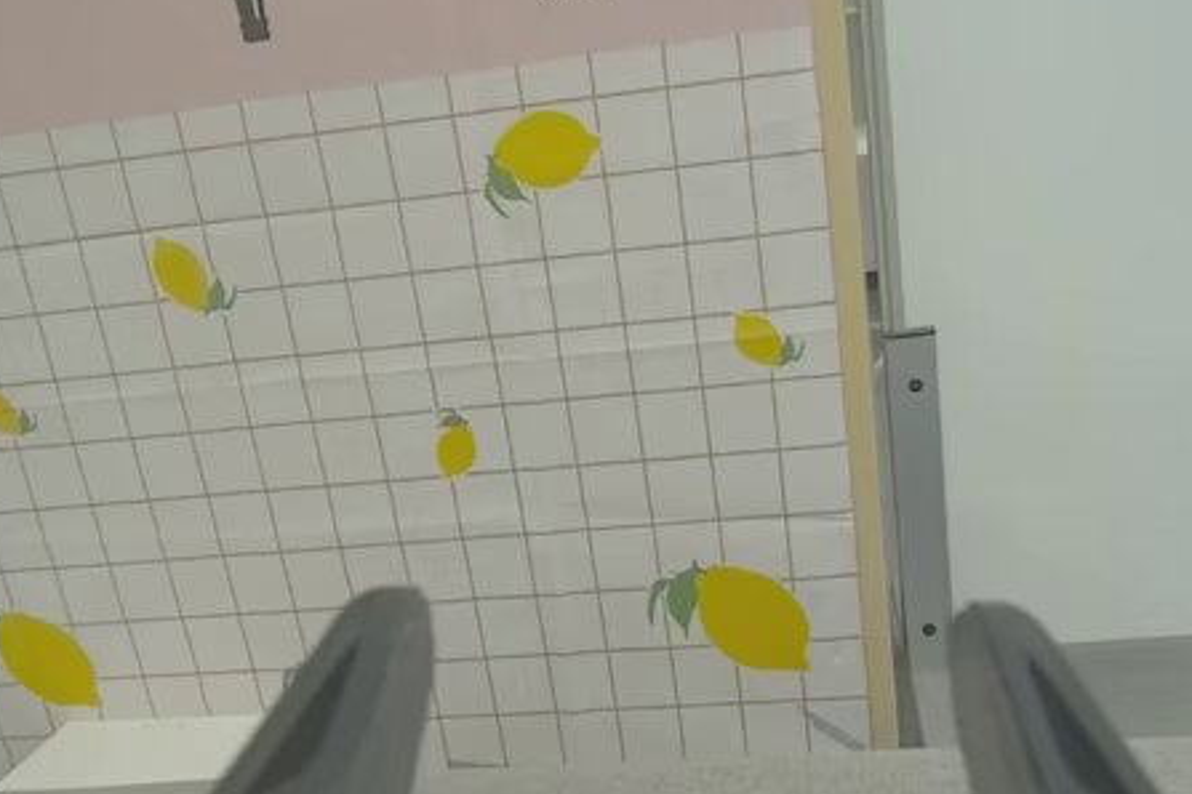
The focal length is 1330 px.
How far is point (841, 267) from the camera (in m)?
0.902
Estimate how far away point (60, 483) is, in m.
1.046
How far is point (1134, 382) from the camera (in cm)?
105.5
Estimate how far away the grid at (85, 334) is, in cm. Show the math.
True size: about 47.5 cm
Edges: (65, 129), (123, 715)
Apparent size = sqrt((123 - 65)^2 + (715 - 129)^2) = 589 px
Depth = focal length * true size / apparent size = 1330 * 47.5 / 589 = 107.3 cm
